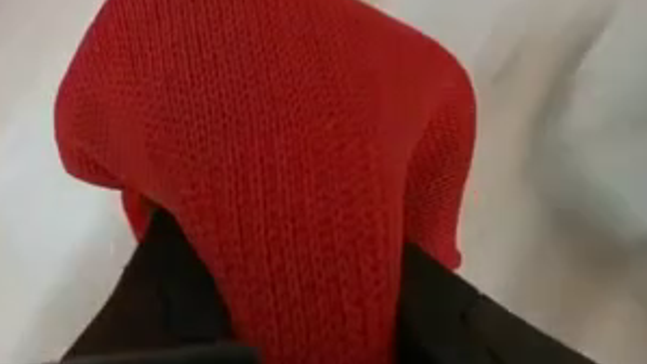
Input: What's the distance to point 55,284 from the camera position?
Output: About 9 inches
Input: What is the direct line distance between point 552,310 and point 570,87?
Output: About 3 inches
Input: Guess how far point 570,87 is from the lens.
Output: About 11 inches
